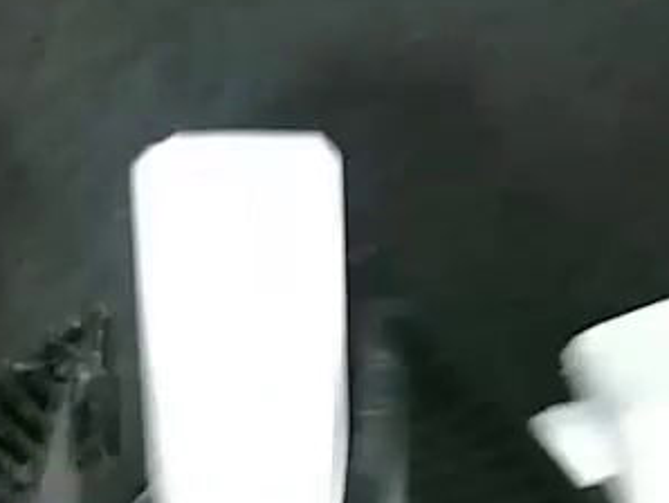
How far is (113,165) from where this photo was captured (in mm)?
144

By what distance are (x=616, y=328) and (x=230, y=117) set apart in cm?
6.2

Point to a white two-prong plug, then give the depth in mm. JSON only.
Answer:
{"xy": [236, 335], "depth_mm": 119}

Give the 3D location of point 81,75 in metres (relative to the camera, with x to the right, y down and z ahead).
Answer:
(-0.035, -0.025, 0.140)

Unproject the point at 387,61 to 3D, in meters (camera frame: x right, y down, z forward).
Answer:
(0.007, -0.026, 0.142)

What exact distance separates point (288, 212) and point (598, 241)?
5.6cm

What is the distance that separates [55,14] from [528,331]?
8.3 centimetres

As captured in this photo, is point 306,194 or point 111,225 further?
point 111,225

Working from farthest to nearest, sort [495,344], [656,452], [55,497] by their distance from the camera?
1. [495,344]
2. [656,452]
3. [55,497]

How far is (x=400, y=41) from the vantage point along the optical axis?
141 mm

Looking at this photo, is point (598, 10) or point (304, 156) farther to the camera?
point (598, 10)

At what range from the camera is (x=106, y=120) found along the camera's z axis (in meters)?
0.142

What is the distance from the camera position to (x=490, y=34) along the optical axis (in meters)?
0.141

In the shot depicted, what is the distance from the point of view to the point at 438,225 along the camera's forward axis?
15.0 centimetres

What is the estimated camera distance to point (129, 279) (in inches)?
5.93

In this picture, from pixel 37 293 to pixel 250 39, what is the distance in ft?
0.164

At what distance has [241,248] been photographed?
0.117 m

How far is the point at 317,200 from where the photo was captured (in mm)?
118
